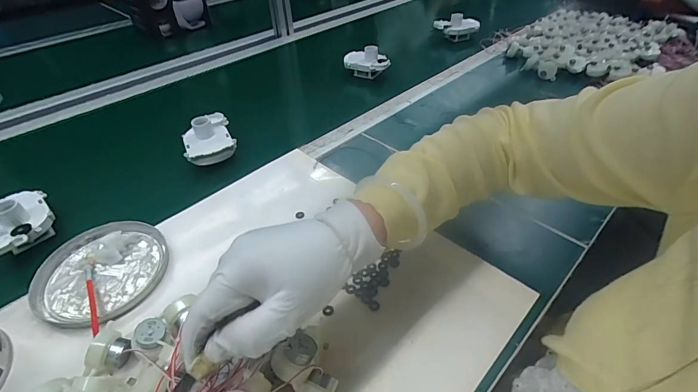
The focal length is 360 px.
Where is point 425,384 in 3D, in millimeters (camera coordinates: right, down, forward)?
(64, 157, 301)

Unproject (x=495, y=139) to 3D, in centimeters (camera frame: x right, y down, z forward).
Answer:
(13.2, -5.1, 32.6)

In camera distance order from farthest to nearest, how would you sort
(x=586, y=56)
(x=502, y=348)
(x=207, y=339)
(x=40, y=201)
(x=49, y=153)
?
1. (x=49, y=153)
2. (x=586, y=56)
3. (x=40, y=201)
4. (x=502, y=348)
5. (x=207, y=339)

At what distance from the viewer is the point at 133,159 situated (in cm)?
113.1

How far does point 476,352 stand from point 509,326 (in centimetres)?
4.4

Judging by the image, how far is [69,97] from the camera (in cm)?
70.4

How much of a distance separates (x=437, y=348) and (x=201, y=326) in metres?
0.20

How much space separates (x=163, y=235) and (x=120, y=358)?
148 millimetres

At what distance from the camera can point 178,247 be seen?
41.7 centimetres

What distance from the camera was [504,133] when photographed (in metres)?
0.33

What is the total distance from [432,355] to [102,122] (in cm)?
109.3

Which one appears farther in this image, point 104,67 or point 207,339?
point 104,67

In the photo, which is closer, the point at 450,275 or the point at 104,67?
the point at 450,275

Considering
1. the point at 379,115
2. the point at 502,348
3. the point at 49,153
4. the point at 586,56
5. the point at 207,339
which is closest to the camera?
the point at 207,339

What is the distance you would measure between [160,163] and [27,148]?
324mm

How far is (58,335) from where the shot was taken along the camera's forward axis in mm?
344

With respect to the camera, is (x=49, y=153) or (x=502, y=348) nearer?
(x=502, y=348)

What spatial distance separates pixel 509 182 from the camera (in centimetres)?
33.8

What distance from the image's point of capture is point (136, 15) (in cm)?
93.2

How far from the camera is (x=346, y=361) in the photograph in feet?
1.03

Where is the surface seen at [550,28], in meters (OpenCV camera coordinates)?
(0.472, -0.391, 0.847)

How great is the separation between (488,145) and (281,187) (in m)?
0.26

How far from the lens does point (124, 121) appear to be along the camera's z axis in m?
1.04
